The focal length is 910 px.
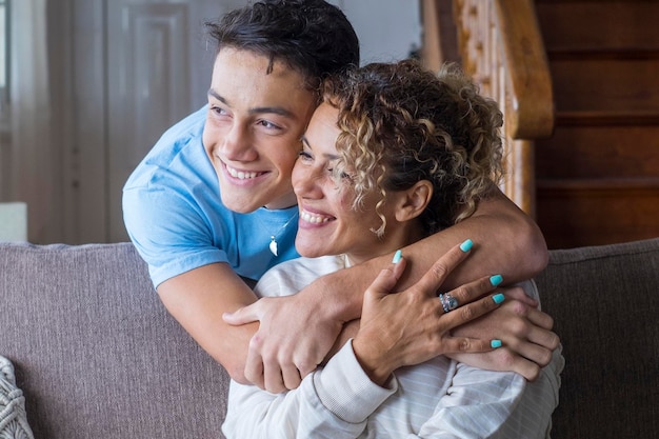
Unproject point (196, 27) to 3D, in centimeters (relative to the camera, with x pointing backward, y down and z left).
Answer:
(-524, -111, 77)

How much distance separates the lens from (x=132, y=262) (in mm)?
1760

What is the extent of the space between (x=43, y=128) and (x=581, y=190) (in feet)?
9.60

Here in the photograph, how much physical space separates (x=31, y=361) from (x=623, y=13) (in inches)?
108

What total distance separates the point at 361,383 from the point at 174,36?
4304 mm

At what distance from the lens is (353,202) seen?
1.37 meters

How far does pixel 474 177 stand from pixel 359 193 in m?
0.20

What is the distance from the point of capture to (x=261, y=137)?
1.52m

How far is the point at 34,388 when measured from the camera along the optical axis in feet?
5.47

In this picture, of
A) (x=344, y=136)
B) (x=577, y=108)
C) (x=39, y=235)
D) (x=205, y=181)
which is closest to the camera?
(x=344, y=136)

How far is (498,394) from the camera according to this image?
1.31m

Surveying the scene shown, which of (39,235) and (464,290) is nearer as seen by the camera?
(464,290)

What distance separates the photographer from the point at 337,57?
155 centimetres

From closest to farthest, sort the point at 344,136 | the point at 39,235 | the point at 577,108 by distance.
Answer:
the point at 344,136 → the point at 577,108 → the point at 39,235

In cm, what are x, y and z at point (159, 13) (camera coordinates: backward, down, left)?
(-527, -120, 99)

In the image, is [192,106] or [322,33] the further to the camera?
[192,106]

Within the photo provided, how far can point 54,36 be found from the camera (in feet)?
16.7

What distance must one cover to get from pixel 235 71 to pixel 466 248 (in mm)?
479

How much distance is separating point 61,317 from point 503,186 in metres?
1.74

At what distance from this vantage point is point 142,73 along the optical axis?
17.2 feet

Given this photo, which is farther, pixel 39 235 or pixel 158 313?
pixel 39 235

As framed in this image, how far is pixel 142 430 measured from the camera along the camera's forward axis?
1674 millimetres

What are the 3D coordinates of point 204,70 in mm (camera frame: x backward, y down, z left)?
(-5211, -860, 717)
